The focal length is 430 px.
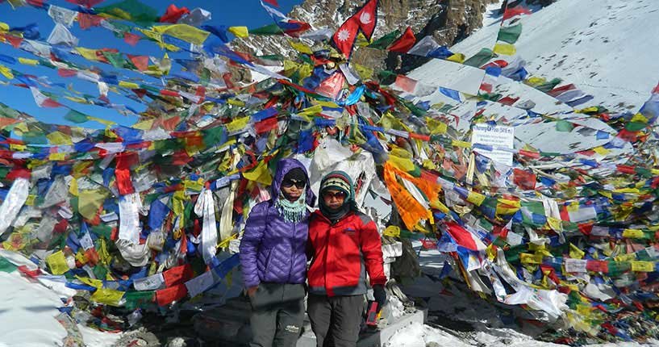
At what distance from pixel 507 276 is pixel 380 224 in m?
1.44

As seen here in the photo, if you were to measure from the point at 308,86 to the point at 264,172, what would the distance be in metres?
1.03

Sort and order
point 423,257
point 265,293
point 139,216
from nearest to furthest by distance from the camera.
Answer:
point 265,293 < point 139,216 < point 423,257

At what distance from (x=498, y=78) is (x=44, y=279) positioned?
4908 mm

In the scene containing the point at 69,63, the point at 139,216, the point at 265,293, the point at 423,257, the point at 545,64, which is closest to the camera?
the point at 265,293

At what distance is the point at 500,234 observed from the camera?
4.82 m

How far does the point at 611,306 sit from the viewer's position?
183 inches

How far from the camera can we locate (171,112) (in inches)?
194

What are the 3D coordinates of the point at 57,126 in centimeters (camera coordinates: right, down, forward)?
(-269, -47, 429)

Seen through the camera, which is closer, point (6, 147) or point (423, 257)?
point (6, 147)

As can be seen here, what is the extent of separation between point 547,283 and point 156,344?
4.12 metres

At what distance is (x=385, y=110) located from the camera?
512cm

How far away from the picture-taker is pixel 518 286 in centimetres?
448

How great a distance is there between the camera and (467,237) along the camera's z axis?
14.5 feet

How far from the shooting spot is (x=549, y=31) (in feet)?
226

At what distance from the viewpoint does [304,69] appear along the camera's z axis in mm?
4586

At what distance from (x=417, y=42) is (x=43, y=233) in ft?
13.3

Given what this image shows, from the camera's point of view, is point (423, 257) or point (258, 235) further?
point (423, 257)

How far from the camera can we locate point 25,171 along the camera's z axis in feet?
13.7

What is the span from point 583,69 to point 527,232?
4834cm

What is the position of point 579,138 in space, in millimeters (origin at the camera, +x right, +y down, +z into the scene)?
(15998, -2245, 27672)

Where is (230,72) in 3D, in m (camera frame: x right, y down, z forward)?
(-0.97, -0.99, 4.24)

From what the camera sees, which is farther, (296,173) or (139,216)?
(139,216)
